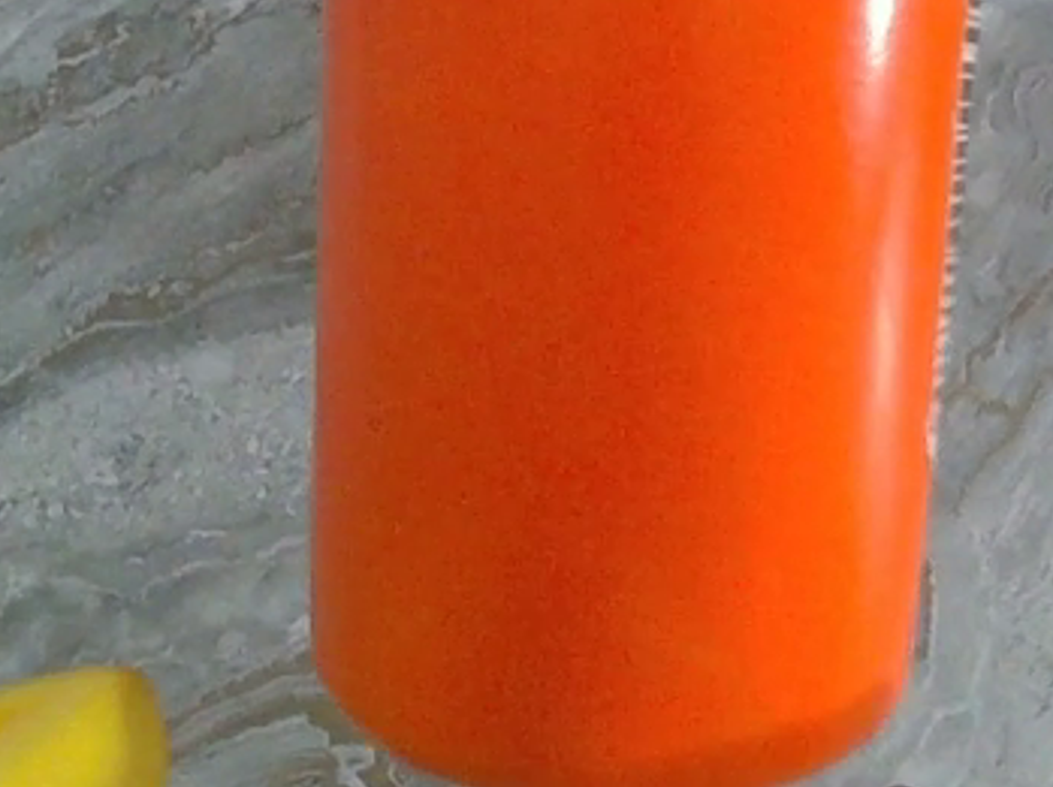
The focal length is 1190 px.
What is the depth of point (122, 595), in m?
0.26
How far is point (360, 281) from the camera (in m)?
0.08
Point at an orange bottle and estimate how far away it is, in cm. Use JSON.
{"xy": [644, 22], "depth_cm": 7.3}
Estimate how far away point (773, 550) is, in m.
0.08
